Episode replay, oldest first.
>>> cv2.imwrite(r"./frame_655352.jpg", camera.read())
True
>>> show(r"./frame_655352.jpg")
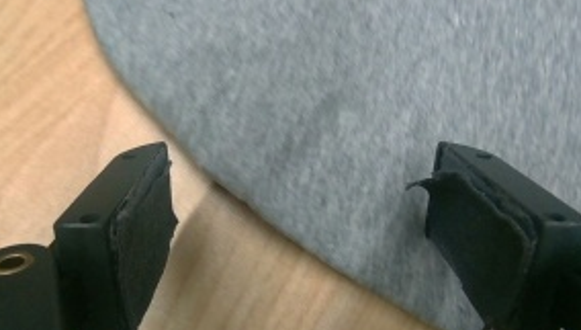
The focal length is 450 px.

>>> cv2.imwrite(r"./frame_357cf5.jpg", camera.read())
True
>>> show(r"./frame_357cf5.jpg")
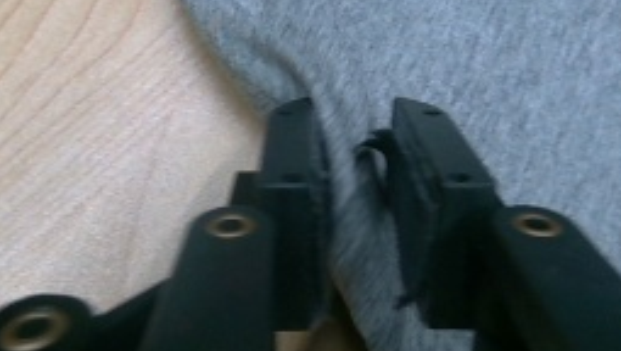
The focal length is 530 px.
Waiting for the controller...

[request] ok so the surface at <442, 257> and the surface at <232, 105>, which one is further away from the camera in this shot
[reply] The surface at <232, 105>
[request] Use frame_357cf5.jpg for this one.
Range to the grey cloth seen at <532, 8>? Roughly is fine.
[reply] 12 cm
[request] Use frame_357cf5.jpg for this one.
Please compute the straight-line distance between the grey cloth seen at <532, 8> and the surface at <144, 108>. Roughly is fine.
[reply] 9 cm
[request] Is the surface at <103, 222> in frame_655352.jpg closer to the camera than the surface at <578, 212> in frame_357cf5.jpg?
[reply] Yes
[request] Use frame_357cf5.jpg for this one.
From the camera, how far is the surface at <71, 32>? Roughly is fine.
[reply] 12 cm
